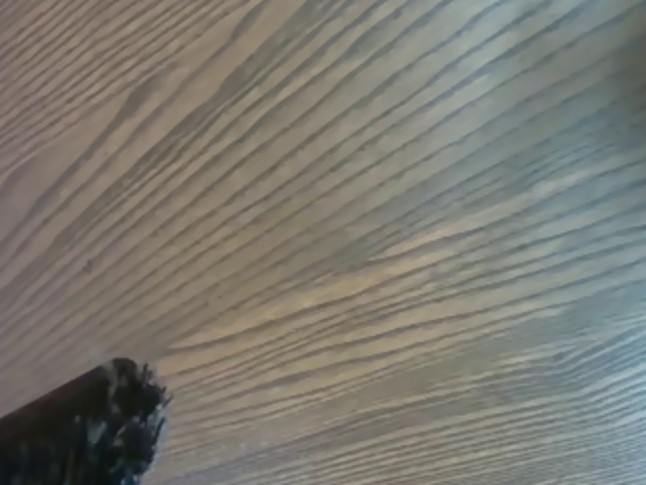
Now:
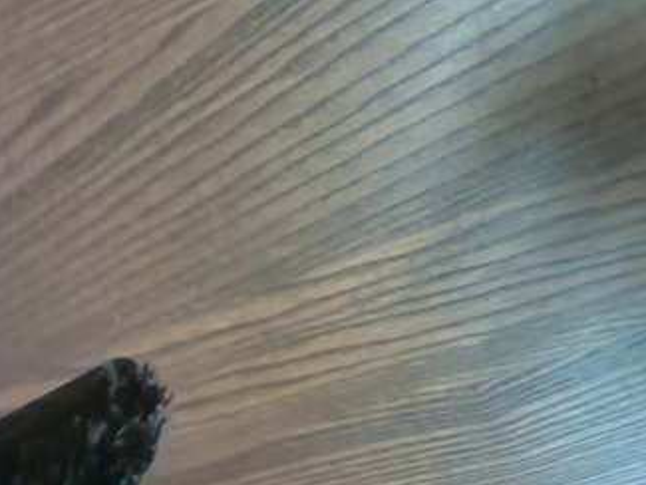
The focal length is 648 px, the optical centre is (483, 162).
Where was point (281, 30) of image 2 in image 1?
[346, 11]
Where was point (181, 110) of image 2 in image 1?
[257, 97]
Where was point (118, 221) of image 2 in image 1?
[206, 208]
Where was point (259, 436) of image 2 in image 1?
[351, 409]
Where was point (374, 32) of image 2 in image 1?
[438, 6]
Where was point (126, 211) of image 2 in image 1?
[213, 198]
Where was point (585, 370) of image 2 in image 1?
out of view
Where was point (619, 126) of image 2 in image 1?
out of view
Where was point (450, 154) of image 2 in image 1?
[521, 124]
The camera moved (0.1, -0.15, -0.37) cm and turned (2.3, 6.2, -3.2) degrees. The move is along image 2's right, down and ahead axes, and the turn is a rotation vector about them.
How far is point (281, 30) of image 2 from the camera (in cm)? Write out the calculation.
In image 1: (346, 11)
Lens distortion: small
Corrected for the turn = (346, 11) rotated by (-2.3, -6.2, 3.2) degrees = (281, 25)
Shift in y = 25 - 30 = -5 px, too small to triangulate
Depth ≈ 25.9 cm
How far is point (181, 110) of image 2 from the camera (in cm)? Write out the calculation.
In image 1: (257, 97)
Lens distortion: small
Corrected for the turn = (257, 97) rotated by (-2.3, -6.2, 3.2) degrees = (179, 106)
Shift in y = 106 - 110 = -4 px, too small to triangulate
Depth ≈ 27.6 cm
